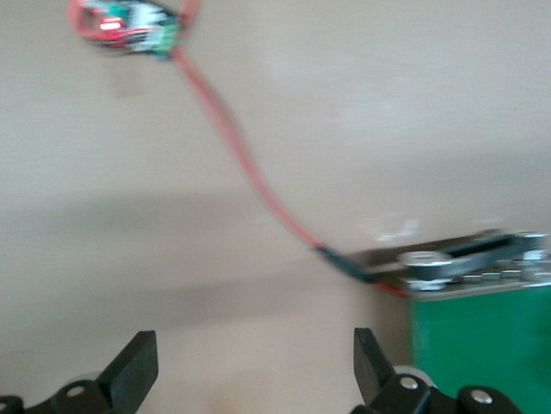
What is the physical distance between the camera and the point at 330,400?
0.313 m

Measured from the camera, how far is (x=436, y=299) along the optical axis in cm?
23.0

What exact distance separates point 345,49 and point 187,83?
12.7 centimetres

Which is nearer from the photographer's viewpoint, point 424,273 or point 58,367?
point 424,273

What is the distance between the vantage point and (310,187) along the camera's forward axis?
0.278 metres

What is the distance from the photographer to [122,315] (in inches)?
11.18

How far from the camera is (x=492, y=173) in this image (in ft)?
0.945

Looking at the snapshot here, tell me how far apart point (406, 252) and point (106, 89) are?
280 millimetres

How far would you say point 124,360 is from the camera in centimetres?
12.2

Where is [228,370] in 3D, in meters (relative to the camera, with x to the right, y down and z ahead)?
(-0.045, 0.144, 0.300)

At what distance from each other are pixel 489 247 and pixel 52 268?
1.148 ft

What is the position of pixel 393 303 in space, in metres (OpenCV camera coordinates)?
(0.105, 0.083, 0.301)

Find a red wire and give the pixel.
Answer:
(250, 177)

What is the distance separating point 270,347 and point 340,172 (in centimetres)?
16.6

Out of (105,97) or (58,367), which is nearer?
(105,97)

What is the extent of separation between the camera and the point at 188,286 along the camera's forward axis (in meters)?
0.284

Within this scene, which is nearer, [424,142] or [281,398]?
[424,142]

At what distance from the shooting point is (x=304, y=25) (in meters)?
0.257
